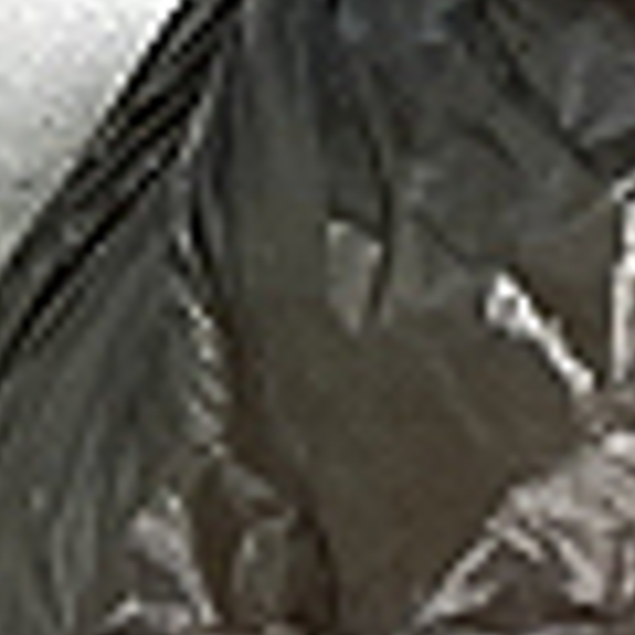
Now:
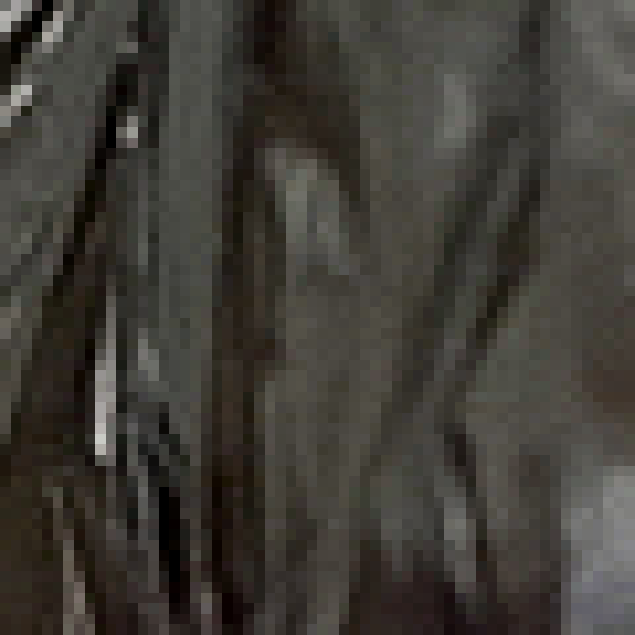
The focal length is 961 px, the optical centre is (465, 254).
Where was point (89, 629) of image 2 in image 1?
out of view
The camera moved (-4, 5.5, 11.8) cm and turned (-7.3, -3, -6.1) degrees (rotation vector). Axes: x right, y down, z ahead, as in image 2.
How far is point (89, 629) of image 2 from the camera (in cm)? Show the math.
In image 1: out of view, so can't triangulate
Depth ≈ 13.1 cm
